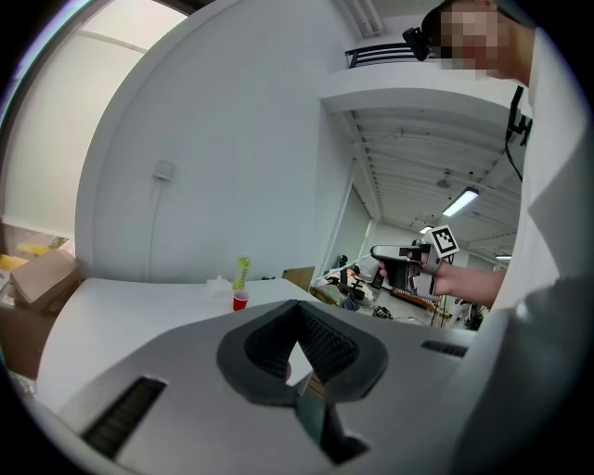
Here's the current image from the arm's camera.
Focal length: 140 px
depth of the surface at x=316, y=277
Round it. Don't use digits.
two hundred centimetres
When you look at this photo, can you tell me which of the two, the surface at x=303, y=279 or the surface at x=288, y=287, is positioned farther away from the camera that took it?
the surface at x=303, y=279
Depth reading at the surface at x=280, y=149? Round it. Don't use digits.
eighty-eight centimetres
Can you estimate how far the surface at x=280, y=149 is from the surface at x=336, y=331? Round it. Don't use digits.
one hundred five centimetres
